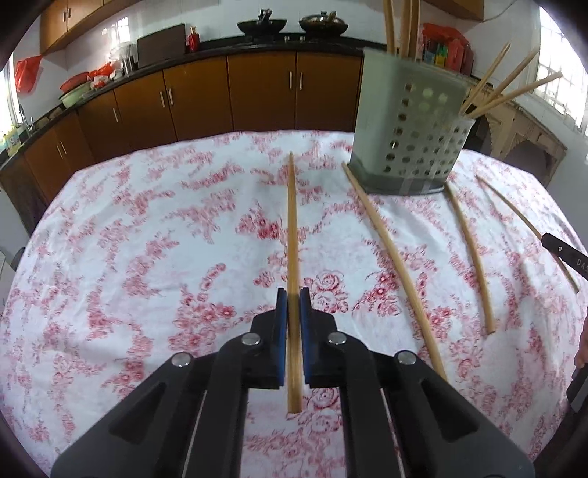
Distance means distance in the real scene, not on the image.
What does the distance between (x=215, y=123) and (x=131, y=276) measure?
1317 mm

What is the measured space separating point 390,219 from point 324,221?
6.6cm

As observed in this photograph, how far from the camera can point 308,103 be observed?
1.164 meters

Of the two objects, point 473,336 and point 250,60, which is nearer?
point 473,336

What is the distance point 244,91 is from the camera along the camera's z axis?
1.063 m

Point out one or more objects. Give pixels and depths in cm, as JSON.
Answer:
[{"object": "pale green perforated utensil holder", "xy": [408, 125], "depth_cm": 16.5}, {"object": "long wooden chopstick", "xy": [292, 221], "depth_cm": 17.5}]

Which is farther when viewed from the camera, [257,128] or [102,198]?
[257,128]

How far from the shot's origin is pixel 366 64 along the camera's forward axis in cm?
15.5

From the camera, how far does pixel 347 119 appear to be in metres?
1.265

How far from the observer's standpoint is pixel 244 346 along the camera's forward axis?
0.230 ft

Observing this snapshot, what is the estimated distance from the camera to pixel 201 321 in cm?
13.5

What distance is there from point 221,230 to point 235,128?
1.286 m

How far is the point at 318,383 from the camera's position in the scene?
63 mm

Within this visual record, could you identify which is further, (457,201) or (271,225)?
(457,201)

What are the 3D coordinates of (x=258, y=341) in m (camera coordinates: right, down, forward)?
(-0.012, 0.035, 0.073)

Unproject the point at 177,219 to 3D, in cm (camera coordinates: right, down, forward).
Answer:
(-11.1, -2.0, 19.5)

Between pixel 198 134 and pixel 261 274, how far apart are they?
54.66 inches

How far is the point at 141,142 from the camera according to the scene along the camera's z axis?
1152mm
